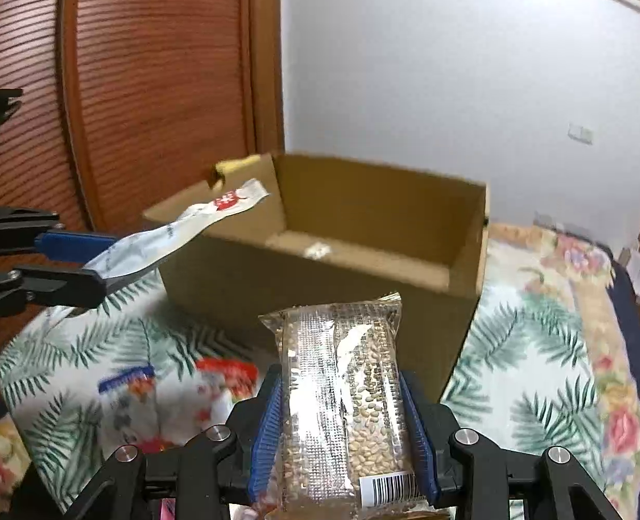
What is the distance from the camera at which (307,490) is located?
0.255 ft

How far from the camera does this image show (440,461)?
2.56 inches

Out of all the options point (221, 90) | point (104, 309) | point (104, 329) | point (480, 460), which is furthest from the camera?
point (221, 90)

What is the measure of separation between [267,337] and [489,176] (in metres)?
1.899

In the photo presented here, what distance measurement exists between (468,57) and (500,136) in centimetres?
51.7

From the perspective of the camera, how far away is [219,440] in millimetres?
72

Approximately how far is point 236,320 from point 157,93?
2.866ft

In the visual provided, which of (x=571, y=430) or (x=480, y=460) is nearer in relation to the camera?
(x=480, y=460)

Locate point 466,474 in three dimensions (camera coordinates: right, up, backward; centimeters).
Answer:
(3.6, -5.3, -6.0)

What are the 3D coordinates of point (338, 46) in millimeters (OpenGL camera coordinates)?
(94, 1404, -1749)

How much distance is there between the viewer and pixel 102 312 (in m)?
0.347

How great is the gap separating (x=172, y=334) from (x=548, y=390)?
1.289 ft

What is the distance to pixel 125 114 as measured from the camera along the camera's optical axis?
0.720 metres

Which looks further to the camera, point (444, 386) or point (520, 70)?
point (520, 70)

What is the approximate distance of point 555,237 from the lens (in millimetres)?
985

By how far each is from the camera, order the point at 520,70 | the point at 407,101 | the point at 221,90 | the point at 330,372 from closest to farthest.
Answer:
1. the point at 330,372
2. the point at 221,90
3. the point at 520,70
4. the point at 407,101

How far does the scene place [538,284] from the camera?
80.7cm

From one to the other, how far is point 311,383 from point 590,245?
4.436 ft

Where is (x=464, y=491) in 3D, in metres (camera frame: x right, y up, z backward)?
(0.034, -0.054, -0.055)

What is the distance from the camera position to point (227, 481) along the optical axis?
0.061 meters

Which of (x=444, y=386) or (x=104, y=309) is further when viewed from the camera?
(x=104, y=309)

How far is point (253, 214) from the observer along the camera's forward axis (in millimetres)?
439

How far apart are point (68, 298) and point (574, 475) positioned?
202 mm
